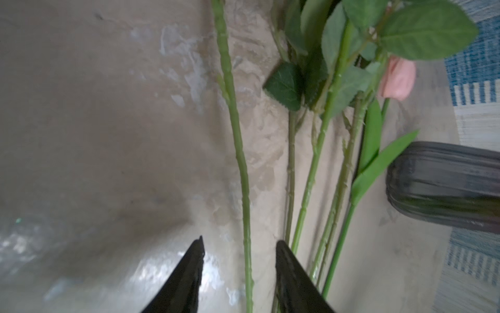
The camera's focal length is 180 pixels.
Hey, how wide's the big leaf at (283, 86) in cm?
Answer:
roughly 2.8 cm
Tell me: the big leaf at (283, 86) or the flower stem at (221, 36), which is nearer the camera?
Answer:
The flower stem is the nearer one.
